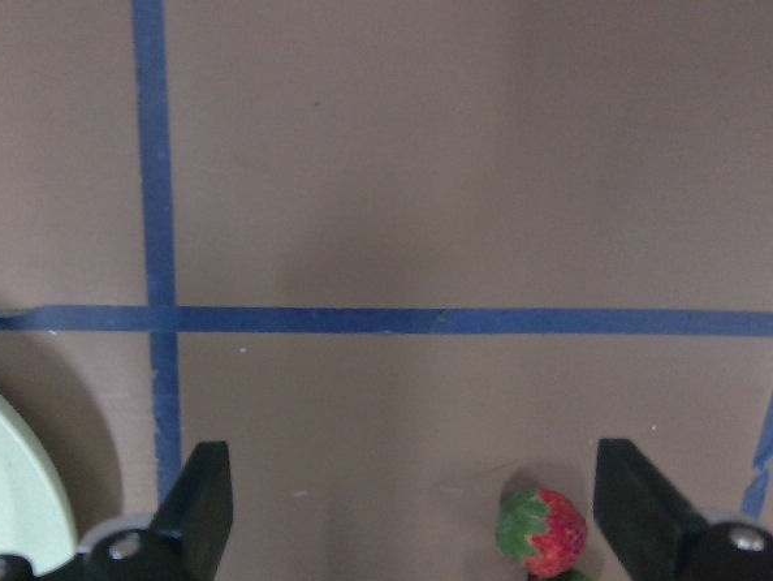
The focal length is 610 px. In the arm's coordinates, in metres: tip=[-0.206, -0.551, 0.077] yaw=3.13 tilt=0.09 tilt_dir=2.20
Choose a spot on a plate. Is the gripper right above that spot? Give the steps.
Plate: at (5, 504)
Going straight down, the gripper lands at: (391, 363)
Offset right in the image ≈ -0.143 m
Offset up in the image ≈ -0.046 m
Image right, in the arm's axes = (cos(yaw), sin(yaw)) = (cos(3.13), sin(3.13)) = (-1.000, 0.012)
Image up, in the arm's axes = (-sin(yaw), cos(yaw)) = (-0.012, -1.000)
Move = offset right * image right + offset up * image up = -0.143 * (-1.000, 0.012) + (-0.046) * (-0.012, -1.000) = (0.144, 0.044) m
New position = tip + move = (-0.206, -0.551) + (0.144, 0.044) = (-0.062, -0.507) m
Length of the move = sqrt(0.144^2 + 0.044^2) = 0.151 m
Lined up (within 0.02 m)? 0.151 >= 0.02, so no
